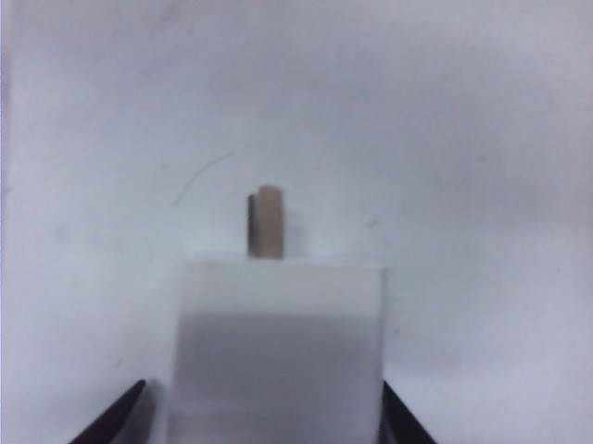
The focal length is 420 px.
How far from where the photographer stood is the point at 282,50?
0.434ft

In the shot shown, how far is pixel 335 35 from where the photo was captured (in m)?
0.139

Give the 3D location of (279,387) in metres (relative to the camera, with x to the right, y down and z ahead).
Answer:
(-0.004, 0.034, 0.085)

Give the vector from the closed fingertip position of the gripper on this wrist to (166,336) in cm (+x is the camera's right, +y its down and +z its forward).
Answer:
(-2.7, -0.6, 1.7)

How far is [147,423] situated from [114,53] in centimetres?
9.9

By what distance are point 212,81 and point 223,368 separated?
0.082m

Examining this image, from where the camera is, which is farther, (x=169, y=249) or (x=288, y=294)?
(x=169, y=249)

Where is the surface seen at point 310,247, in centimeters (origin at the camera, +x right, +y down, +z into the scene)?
(0.3, 0.8, 12.9)

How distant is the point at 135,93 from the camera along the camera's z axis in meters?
0.117

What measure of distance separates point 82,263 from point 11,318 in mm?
21

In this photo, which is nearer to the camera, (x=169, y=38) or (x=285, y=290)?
(x=285, y=290)

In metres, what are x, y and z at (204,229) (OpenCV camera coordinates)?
(-0.027, 0.003, 0.119)

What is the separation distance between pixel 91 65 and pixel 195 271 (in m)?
0.069

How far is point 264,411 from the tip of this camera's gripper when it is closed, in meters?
0.012

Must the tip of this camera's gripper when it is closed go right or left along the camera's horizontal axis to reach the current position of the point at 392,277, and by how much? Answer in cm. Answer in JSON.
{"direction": "right", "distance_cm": 3.8}

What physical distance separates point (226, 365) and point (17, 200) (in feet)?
0.231

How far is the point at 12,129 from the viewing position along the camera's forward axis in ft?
0.353

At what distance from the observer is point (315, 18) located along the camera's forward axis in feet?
0.450

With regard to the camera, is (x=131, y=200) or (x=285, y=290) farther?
(x=131, y=200)

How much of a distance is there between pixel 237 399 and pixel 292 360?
0.013 m

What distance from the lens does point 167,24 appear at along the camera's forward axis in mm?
122

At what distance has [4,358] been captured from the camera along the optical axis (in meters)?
0.102

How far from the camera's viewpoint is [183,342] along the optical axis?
8.3cm

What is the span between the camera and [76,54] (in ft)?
0.373
